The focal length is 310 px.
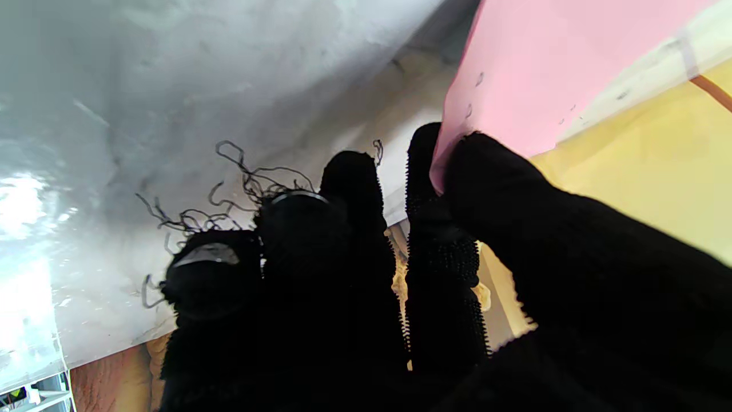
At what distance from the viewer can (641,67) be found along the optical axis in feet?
0.639

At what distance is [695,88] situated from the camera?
0.335 m

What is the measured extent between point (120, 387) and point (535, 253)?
873mm

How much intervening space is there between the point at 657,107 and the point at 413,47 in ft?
1.386

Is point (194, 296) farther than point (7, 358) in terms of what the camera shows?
No

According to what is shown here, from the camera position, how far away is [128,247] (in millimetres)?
124

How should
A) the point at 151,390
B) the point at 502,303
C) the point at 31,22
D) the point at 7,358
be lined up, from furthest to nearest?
the point at 151,390
the point at 502,303
the point at 7,358
the point at 31,22

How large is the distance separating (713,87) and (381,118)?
1.449ft

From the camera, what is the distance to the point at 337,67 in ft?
0.239

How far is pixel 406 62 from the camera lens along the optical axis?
82 millimetres

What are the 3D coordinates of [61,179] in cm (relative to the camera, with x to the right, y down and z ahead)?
(-6.9, -0.6, 7.0)

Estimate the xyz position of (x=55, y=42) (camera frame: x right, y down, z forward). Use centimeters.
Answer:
(-4.3, -2.3, 4.3)

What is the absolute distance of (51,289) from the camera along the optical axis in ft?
0.436

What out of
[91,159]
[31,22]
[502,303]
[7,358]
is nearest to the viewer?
[31,22]

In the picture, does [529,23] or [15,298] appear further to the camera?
[15,298]

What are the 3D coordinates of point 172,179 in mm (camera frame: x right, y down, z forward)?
(-55, -8, 89)

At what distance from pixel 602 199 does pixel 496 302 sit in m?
0.166

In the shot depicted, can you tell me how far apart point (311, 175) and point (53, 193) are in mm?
79

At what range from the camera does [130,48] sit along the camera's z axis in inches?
1.90

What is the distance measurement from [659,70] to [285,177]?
0.921 ft

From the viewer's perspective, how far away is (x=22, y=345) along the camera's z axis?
205mm

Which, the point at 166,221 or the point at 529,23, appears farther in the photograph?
the point at 166,221

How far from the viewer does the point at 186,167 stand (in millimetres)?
87
